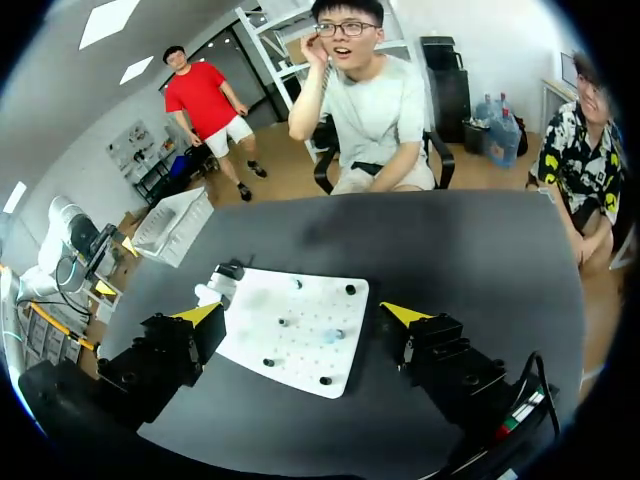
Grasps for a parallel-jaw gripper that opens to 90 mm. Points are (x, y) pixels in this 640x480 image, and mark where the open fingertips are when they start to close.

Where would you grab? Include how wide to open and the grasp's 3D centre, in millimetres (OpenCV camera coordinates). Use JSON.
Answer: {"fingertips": [[227, 283], [238, 264]], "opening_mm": 44, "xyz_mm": [-139, 74, 368]}

